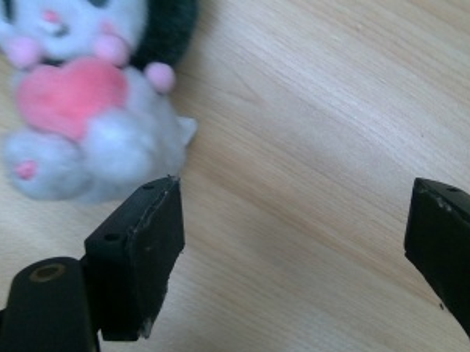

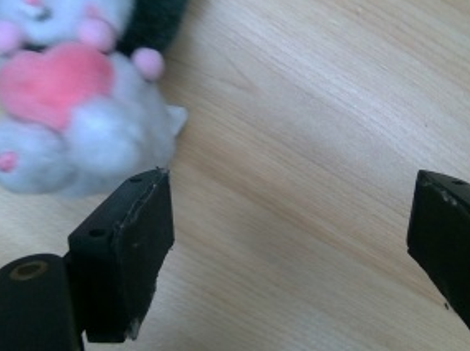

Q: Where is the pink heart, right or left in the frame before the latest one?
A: left
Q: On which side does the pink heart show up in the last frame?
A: left
